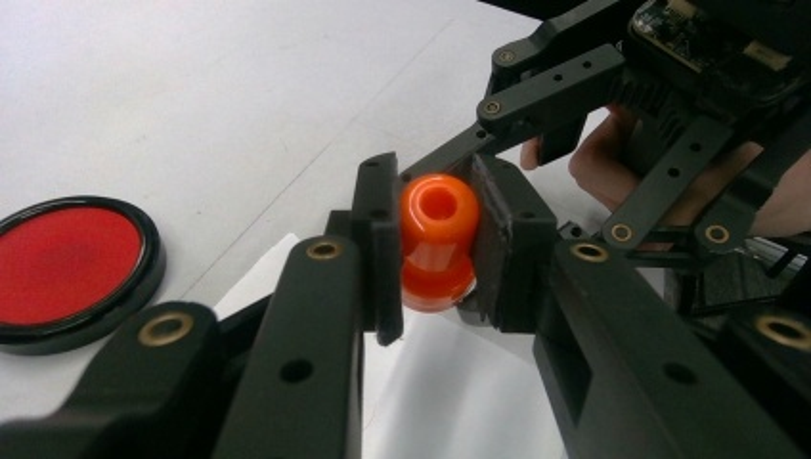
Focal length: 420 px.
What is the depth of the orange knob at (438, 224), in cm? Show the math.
True span ≈ 3.5 cm
Endpoints: (438, 174), (438, 310)
Apparent span = 310 - 174 = 136 px
Depth = focal length * true span / apparent span = 420 * 3.5 / 136 = 10.8 cm
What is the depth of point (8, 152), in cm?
20.7
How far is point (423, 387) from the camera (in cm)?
16.4
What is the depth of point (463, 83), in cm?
31.1
